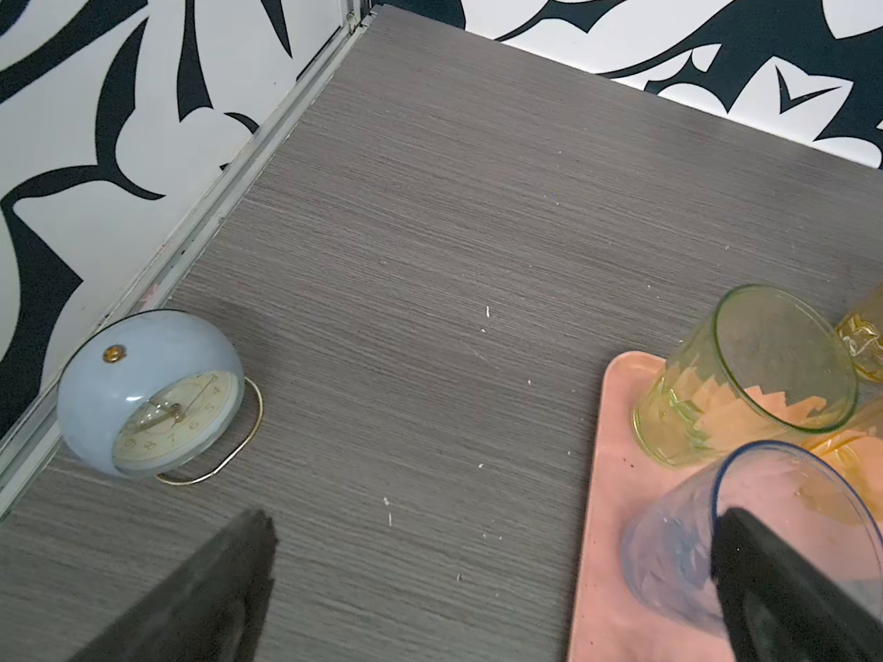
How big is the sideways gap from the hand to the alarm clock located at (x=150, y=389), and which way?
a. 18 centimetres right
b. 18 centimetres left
b. 18 centimetres left
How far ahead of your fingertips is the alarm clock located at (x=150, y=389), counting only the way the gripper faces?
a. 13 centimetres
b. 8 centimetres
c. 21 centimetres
a. 13 centimetres
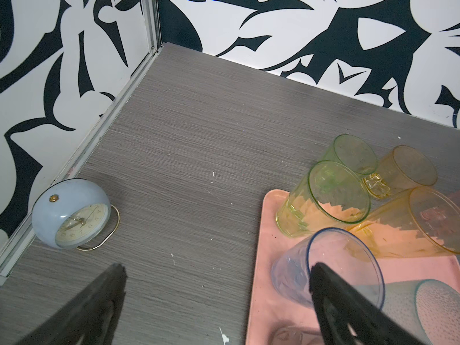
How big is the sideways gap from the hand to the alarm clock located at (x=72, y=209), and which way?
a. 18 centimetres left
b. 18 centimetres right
a. 18 centimetres left
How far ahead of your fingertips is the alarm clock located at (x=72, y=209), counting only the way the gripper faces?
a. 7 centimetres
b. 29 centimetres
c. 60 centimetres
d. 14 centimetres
d. 14 centimetres
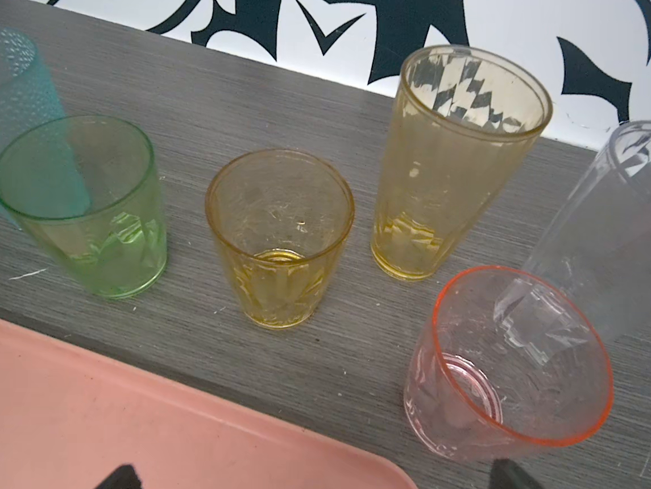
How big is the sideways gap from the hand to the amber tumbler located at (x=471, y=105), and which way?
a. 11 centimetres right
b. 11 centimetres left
a. 11 centimetres right
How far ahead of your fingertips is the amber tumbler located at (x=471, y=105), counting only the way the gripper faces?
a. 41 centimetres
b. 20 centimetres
b. 20 centimetres
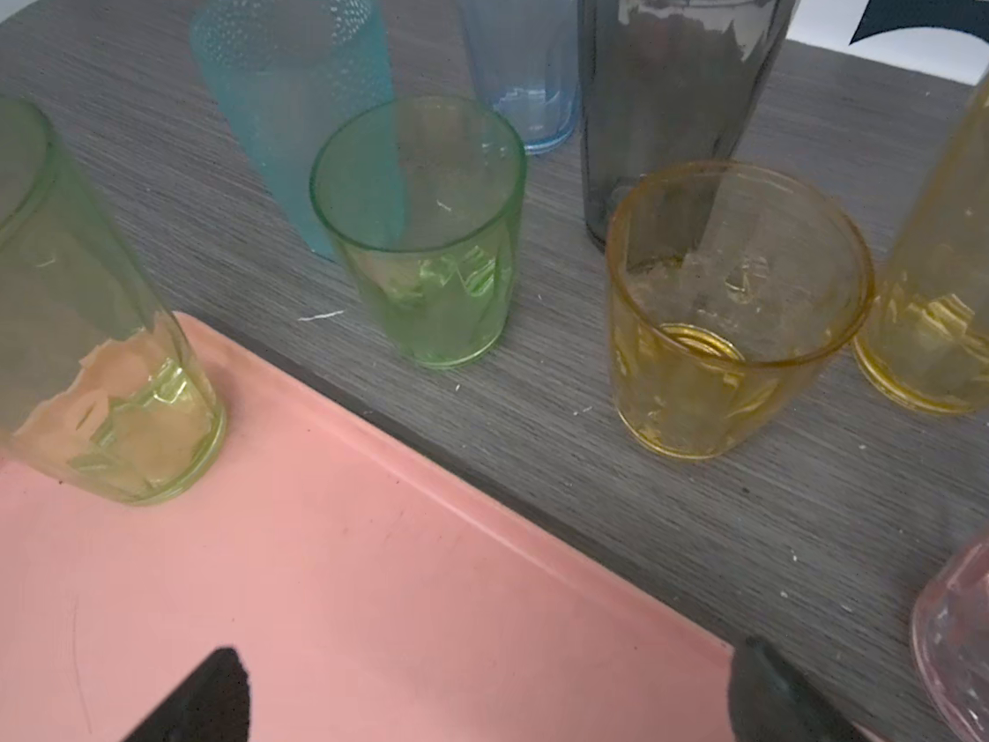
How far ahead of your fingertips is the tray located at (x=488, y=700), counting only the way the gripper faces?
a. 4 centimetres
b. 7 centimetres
b. 7 centimetres
